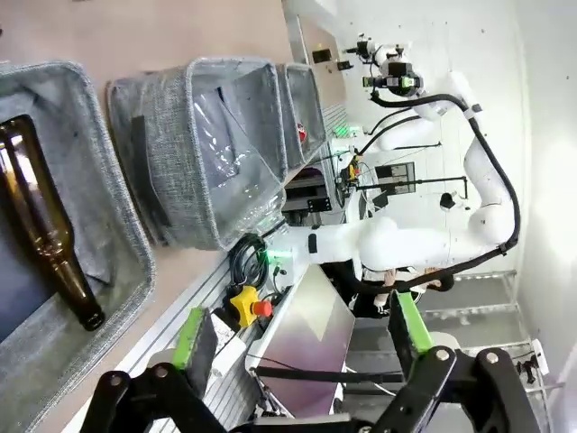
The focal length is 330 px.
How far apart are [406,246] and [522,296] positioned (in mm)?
3509

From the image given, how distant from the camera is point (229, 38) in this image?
1.904 feet

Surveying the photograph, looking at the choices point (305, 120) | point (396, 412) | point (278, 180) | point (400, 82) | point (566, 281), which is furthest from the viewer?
point (566, 281)

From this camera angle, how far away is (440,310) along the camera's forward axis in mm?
3237

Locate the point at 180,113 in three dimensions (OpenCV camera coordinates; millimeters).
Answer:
(-103, -104, 291)

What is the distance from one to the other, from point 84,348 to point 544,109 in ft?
10.611

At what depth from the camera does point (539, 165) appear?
8.022 feet

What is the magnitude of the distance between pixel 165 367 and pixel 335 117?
233.4cm

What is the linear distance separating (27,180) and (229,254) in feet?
2.027

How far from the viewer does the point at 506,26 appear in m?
2.113

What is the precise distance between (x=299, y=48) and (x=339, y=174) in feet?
2.630

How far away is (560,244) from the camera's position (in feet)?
7.291

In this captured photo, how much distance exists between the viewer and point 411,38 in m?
2.517

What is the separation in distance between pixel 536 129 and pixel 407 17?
5.215ft

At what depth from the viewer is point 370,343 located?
10.324 ft

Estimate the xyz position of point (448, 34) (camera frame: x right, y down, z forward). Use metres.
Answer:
(1.448, -1.688, 2.375)

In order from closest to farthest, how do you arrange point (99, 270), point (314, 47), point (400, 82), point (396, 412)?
point (396, 412), point (99, 270), point (400, 82), point (314, 47)

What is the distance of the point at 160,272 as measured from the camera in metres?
0.395

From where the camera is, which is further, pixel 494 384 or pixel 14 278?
pixel 14 278

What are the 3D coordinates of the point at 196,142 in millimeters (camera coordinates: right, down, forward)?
(-89, -76, 305)

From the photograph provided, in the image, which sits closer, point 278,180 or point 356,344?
point 278,180

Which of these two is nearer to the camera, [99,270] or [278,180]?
[99,270]

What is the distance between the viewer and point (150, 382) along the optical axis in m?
0.091
